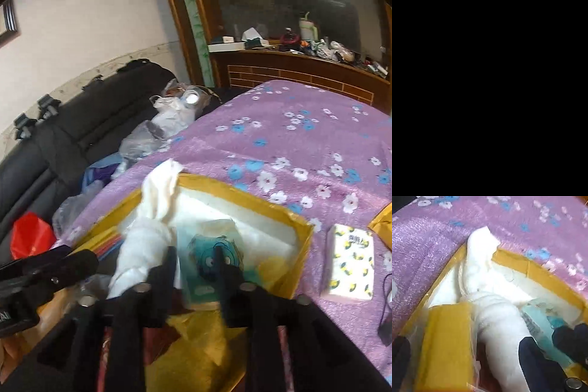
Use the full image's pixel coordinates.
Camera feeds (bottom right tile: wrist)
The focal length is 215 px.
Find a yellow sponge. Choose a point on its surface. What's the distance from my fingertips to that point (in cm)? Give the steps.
Where the fingertips would meet: at (463, 338), depth ~ 13.1 cm
Yellow sponge: at (447, 350), depth ~ 11.7 cm
Forward = object depth - fingertip depth = 11.7 - 13.1 = -1.4 cm
Right of the fingertips ~ -0.9 cm
Down from the fingertips ~ 0.3 cm
Straight-line distance = sqrt(forward**2 + right**2 + down**2) = sqrt((-1.4)**2 + (-0.9)**2 + 0.3**2) = 1.7 cm
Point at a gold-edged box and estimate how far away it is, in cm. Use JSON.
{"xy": [538, 269], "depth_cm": 22.5}
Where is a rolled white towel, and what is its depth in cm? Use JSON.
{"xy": [496, 311], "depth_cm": 16.2}
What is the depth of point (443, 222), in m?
0.246
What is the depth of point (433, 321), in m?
0.137
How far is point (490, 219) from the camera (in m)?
0.304
